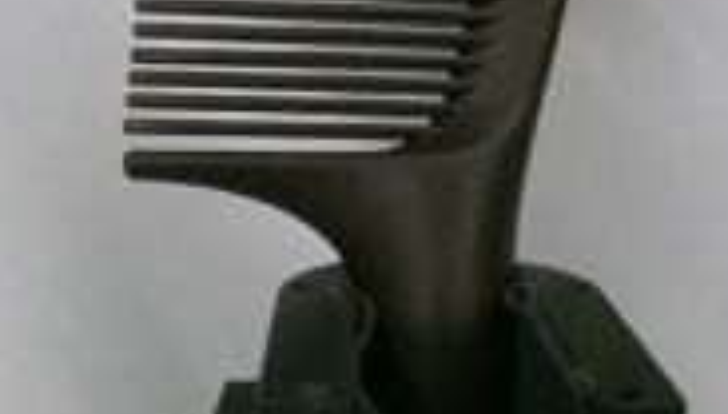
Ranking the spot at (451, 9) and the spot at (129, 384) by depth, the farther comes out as the spot at (129, 384).
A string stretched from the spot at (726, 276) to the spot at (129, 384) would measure 135 mm.
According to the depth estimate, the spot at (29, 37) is 213 mm from the camera.
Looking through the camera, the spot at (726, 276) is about 196 mm away.
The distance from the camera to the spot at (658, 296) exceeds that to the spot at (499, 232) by 96 mm.
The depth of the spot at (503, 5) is 100 mm.
